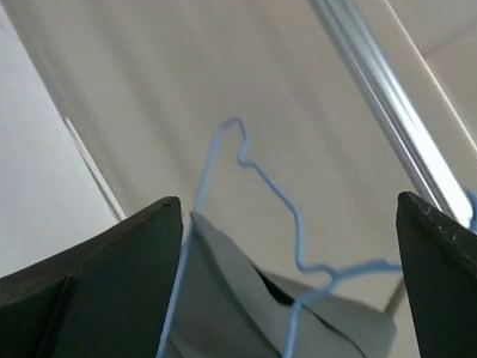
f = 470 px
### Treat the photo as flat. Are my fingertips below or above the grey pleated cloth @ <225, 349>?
above

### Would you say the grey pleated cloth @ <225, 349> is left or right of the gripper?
left

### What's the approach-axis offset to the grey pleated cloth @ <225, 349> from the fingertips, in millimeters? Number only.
15

